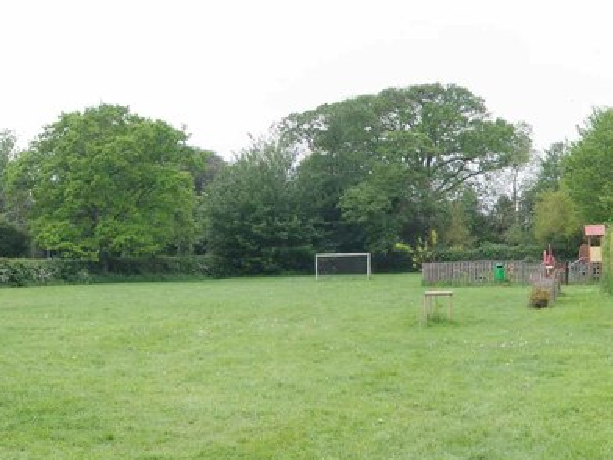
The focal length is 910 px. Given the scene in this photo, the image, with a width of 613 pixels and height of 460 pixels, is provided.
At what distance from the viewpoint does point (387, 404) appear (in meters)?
11.5

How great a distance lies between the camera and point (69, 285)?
52.7 meters

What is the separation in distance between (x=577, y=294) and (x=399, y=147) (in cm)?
3722

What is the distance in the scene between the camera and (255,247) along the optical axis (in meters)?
64.5

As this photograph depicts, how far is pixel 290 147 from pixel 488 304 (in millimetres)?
44182

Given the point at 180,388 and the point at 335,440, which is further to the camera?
the point at 180,388

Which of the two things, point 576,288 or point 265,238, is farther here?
point 265,238

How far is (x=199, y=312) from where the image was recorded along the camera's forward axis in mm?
27110

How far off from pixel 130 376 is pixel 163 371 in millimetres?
649

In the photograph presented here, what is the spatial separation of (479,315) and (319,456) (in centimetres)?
1593

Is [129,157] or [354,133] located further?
[354,133]

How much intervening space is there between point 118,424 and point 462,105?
6320 cm

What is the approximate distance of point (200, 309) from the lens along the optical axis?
93.9ft

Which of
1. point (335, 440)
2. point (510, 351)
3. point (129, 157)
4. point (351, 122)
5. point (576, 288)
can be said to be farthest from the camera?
point (351, 122)

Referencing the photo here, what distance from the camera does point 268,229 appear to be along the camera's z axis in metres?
64.3

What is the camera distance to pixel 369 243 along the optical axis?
2641 inches

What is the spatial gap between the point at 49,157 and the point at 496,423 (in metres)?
52.2

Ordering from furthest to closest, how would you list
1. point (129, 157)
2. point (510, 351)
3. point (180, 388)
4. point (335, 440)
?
1. point (129, 157)
2. point (510, 351)
3. point (180, 388)
4. point (335, 440)

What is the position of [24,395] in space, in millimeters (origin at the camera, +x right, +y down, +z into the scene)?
(-3522, 2100, 12395)

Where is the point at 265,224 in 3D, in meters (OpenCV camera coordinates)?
(-2.69, -0.39, 64.26)

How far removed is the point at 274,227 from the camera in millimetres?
64598

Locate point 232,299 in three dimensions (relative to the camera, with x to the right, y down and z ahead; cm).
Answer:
(-261, 254, 3426)

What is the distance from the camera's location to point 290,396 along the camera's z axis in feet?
40.3
